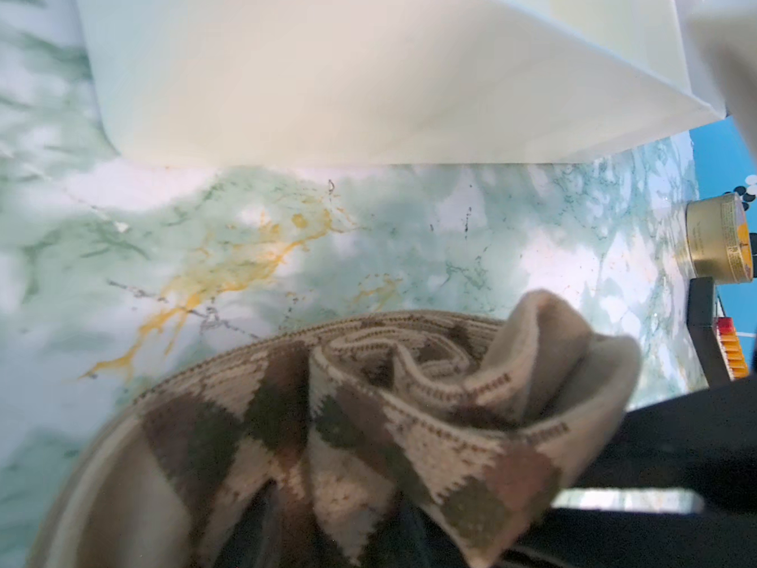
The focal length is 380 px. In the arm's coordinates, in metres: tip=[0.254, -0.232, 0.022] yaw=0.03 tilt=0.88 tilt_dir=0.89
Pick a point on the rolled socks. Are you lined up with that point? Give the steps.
Rolled socks: pixel (359, 409)
Spot straight below the gripper: (333, 502)
Gap right in the image ≈ -0.009 m (measured in the arm's xy plane; from this camera angle, the point appears right of the landing spot)
Gap up in the image ≈ 0.024 m
Image right, in the arm's axes = (cos(yaw), sin(yaw)) = (cos(0.03), sin(0.03)) = (1.000, 0.030)
Image up, in the arm's axes = (-sin(yaw), cos(yaw)) = (-0.030, 1.000)
Move = gap right · image right + gap up · image up = -0.009 · (1.000, 0.030) + 0.024 · (-0.030, 1.000) = (-0.010, 0.024) m
Goal = tip + move = (0.254, -0.232) + (-0.010, 0.024) = (0.244, -0.208) m
Distance to move = √((-0.010)² + 0.024²) = 0.026 m
Lined up (within 0.02 m)? 0.026 ≥ 0.02, so no
